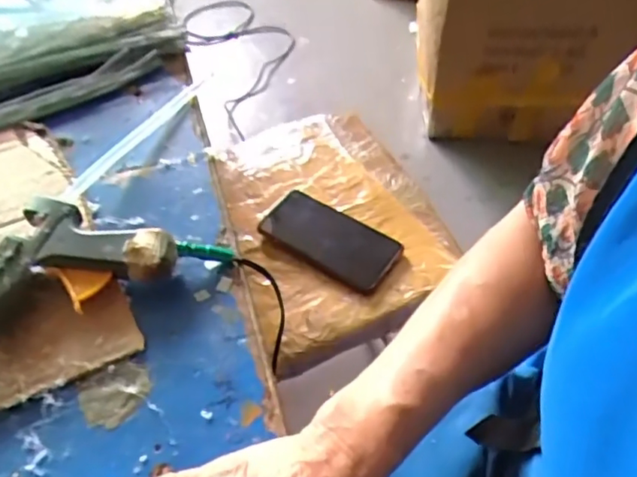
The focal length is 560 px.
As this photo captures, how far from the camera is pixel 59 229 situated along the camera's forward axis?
39.4 cm

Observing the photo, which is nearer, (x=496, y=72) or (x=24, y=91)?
(x=24, y=91)

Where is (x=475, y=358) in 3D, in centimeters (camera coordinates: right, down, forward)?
(9.3, 7.1, 33.1)

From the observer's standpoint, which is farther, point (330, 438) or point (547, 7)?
point (547, 7)

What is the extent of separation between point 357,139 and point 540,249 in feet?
1.607

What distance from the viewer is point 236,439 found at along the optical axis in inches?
13.04

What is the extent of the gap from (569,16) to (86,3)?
3.212 ft

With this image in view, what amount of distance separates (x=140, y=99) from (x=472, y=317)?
0.381 metres

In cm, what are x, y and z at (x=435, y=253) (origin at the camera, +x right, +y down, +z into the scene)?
(13.9, 1.8, 67.0)

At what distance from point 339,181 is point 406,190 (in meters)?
0.090

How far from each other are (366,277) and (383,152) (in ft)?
0.706

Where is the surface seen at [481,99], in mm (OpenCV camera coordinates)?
(391, -333, 1343)

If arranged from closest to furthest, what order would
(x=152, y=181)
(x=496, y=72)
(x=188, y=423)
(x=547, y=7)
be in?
(x=188, y=423) → (x=152, y=181) → (x=547, y=7) → (x=496, y=72)

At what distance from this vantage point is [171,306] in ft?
1.280

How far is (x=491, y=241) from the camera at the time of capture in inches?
14.51

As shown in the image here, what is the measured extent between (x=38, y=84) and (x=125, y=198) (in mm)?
178

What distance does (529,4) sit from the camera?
109.7 cm

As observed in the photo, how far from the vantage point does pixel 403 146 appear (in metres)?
1.536

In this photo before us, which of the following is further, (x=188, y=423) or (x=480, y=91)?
(x=480, y=91)

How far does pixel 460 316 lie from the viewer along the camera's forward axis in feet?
1.089

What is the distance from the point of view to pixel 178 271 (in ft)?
1.329

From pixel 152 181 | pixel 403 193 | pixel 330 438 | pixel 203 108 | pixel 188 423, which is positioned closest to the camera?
pixel 330 438

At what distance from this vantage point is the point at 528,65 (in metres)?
1.275
